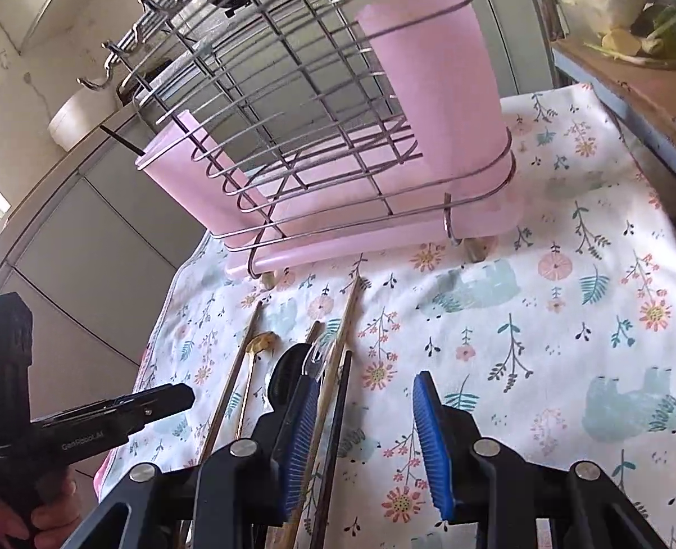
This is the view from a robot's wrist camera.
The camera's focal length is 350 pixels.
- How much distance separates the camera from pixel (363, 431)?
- 18.7 centimetres
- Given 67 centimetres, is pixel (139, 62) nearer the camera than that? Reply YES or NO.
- NO
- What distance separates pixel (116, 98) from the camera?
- 112.6 centimetres
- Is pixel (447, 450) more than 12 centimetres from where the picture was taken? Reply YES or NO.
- NO
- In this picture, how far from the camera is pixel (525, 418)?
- 14.4 centimetres
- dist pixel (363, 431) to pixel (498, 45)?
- 100.4 centimetres
